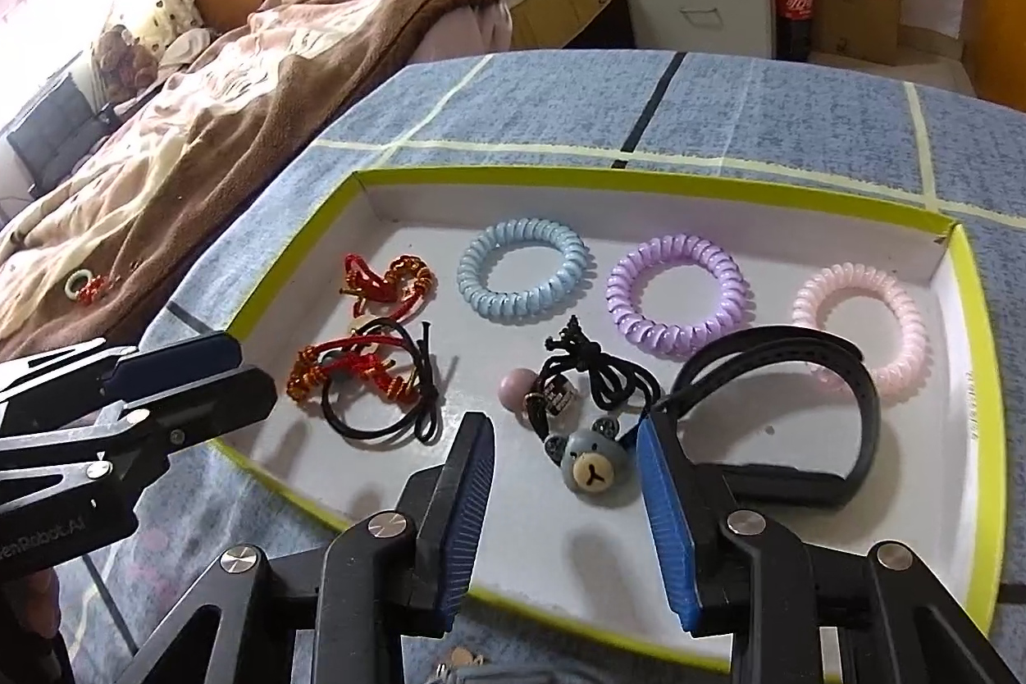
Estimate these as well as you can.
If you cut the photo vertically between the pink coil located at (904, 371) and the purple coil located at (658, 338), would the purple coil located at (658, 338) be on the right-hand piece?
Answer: No.
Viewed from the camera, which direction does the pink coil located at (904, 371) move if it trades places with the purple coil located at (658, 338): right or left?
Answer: Left.
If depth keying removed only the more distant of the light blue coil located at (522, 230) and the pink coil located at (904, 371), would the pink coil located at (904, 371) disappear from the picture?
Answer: No.
